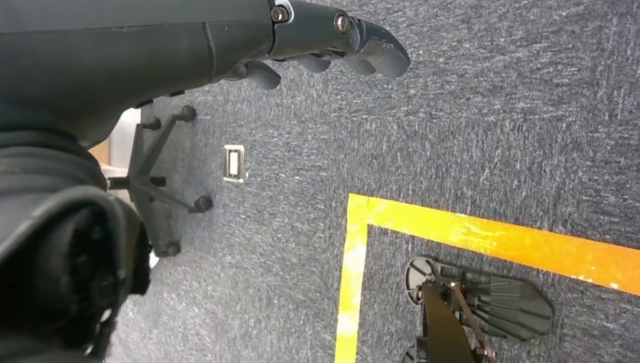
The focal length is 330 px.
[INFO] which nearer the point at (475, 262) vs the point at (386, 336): The point at (475, 262)
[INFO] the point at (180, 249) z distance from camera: 788 mm
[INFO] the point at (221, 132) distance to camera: 663 mm
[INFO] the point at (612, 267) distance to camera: 315 mm
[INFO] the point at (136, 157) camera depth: 777 mm
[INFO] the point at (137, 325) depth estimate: 1005 mm
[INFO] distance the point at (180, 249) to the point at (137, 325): 422 mm
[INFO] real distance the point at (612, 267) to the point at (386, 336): 283 mm
